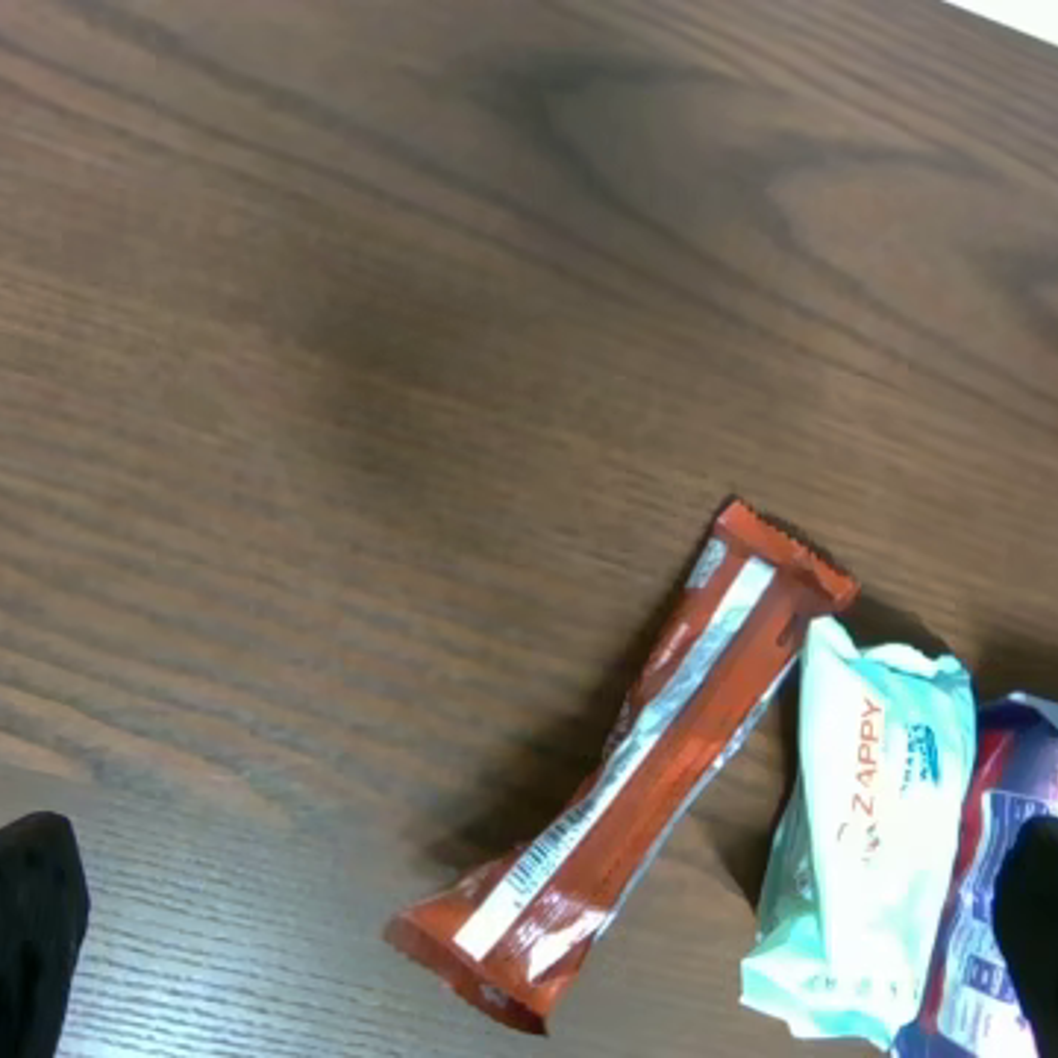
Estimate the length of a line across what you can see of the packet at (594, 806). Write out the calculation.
Physical span: about 17.2 cm
Endpoints: (455, 992), (794, 541)
Span in the image = sqrt((794 - 455)^2 + (992 - 541)^2) = 564 px
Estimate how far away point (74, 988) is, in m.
0.266
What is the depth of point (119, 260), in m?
0.296
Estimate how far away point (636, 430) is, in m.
0.320
